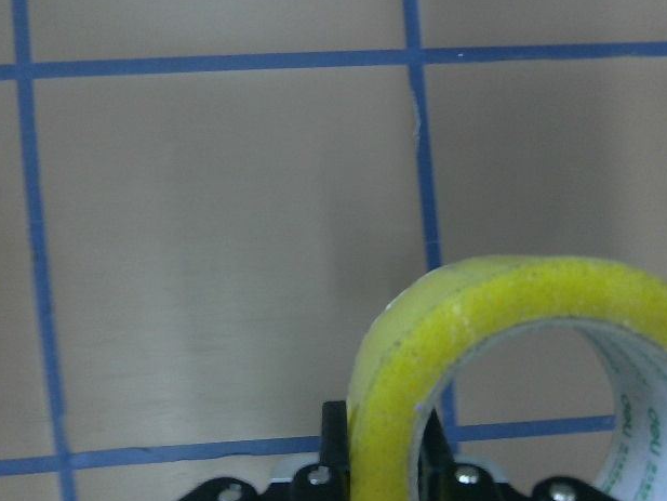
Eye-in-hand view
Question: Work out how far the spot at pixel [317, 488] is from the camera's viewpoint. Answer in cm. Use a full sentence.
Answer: In this image, the depth of the spot at pixel [317, 488] is roughly 10.9 cm.

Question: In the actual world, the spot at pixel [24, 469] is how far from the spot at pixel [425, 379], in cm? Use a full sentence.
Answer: Measured point to point, the spot at pixel [24, 469] and the spot at pixel [425, 379] are 29.6 cm apart.

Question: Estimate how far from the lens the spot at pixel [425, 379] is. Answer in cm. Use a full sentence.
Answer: From the lens, the spot at pixel [425, 379] is about 12.7 cm away.

